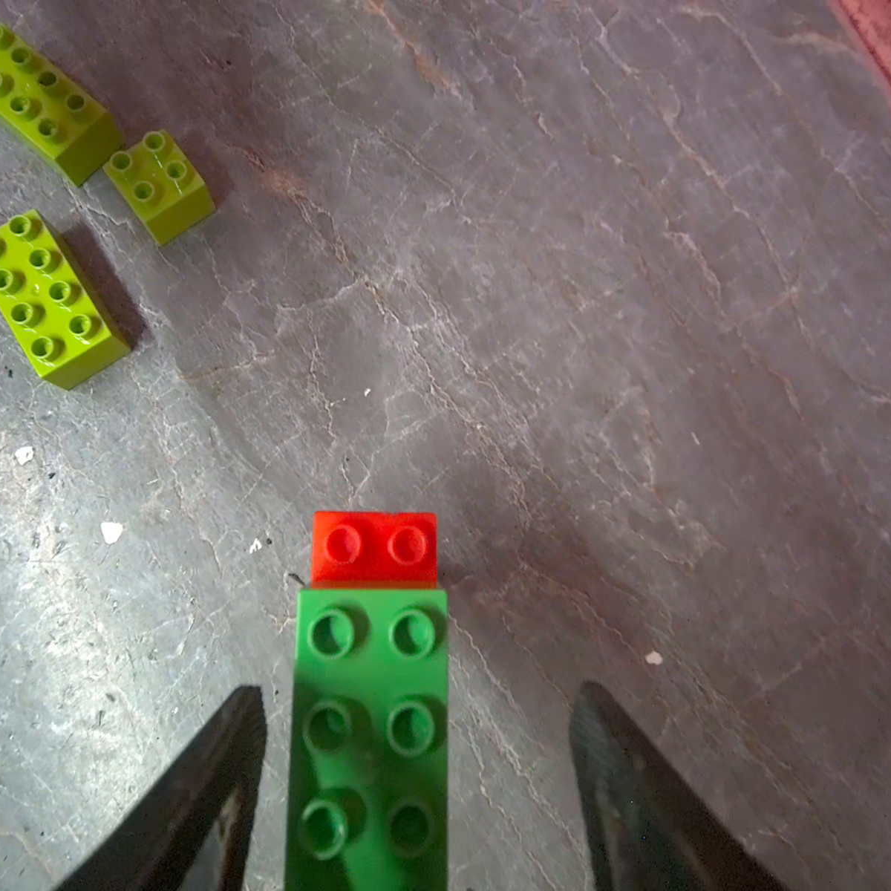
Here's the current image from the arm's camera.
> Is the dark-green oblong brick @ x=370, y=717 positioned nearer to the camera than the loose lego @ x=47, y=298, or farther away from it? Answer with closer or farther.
closer
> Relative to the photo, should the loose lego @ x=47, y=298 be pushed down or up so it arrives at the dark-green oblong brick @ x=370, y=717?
down
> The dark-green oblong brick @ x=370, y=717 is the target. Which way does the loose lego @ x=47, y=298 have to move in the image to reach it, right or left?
right
